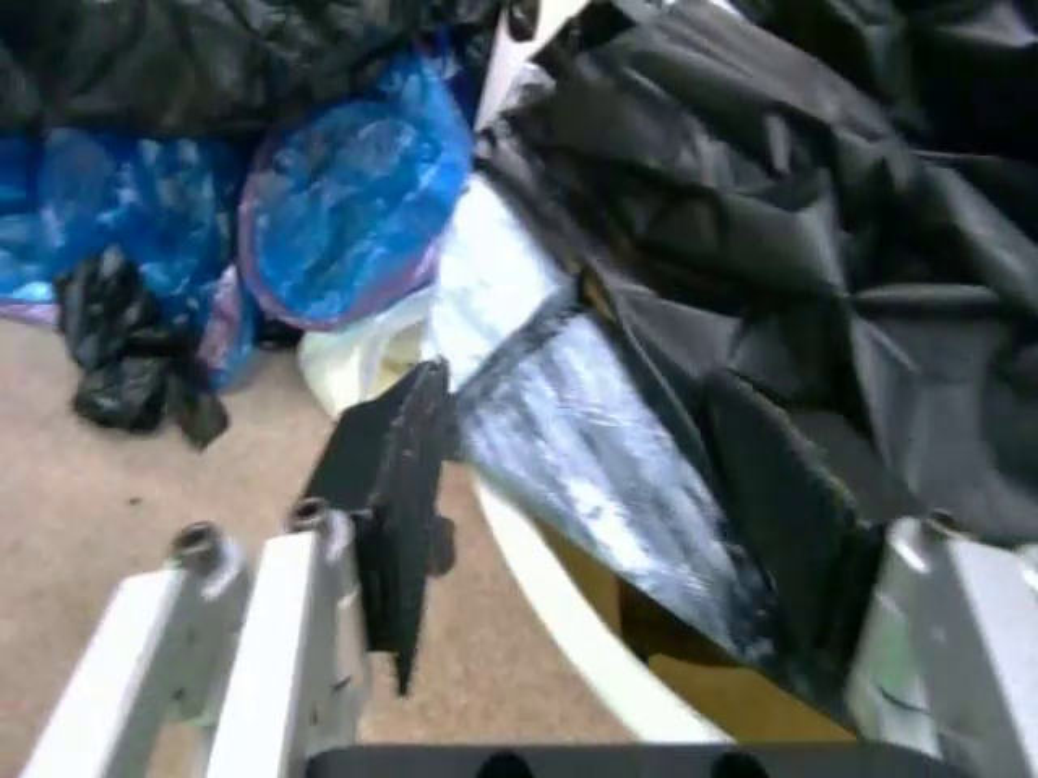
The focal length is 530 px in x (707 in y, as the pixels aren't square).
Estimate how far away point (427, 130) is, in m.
0.595
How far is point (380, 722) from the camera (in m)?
0.403
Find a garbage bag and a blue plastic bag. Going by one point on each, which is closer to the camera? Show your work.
Garbage bag: pixel (135, 355), depth: about 49.0 cm
Blue plastic bag: pixel (351, 193), depth: about 55.7 cm
Comparison: 49.0 < 55.7
Closer: garbage bag
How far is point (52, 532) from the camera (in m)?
0.395
